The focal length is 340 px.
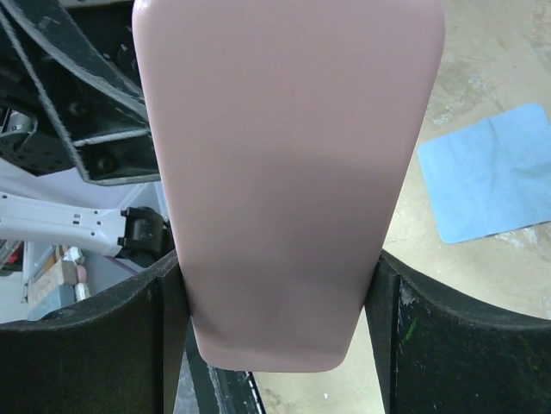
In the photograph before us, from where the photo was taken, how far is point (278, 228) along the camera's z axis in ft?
0.33

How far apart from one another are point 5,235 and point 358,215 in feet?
1.69

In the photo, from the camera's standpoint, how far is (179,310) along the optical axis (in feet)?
0.38

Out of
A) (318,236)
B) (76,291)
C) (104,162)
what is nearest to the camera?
(318,236)

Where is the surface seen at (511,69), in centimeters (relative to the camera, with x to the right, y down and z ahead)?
(27.3, -16.8, 39.5)

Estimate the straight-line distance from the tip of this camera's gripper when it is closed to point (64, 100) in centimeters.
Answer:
12.7

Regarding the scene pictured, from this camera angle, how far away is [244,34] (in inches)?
2.77

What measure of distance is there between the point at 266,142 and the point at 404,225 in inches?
14.61

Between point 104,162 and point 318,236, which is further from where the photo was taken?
point 104,162

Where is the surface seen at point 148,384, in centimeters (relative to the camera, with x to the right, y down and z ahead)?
(-3.5, 4.6, 8.9)

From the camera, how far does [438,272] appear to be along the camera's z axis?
1.247ft

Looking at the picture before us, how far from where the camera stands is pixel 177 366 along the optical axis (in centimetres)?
11.5

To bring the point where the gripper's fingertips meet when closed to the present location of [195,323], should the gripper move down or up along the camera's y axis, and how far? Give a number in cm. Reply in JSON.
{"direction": "down", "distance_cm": 2.7}

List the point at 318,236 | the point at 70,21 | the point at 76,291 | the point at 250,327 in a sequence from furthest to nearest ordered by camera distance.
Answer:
the point at 76,291
the point at 70,21
the point at 250,327
the point at 318,236

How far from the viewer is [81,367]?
61 millimetres

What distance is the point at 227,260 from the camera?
109 millimetres

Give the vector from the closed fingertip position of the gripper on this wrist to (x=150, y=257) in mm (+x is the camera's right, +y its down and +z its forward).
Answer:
(-213, 59, 401)

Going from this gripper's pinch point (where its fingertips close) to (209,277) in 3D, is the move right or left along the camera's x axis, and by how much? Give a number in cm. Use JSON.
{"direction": "left", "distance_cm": 2.3}

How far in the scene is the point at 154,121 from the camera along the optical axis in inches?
3.22

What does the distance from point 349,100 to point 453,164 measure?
0.38 meters

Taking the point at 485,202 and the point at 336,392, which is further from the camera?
the point at 336,392

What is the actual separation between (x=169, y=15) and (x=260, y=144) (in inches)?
1.32

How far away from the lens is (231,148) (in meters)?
0.09

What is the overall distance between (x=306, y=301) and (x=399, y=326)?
3.6 centimetres

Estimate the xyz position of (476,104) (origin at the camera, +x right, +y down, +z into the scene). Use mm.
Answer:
(238, -130, 408)

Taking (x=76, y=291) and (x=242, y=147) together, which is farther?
(x=76, y=291)

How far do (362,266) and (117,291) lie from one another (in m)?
0.07
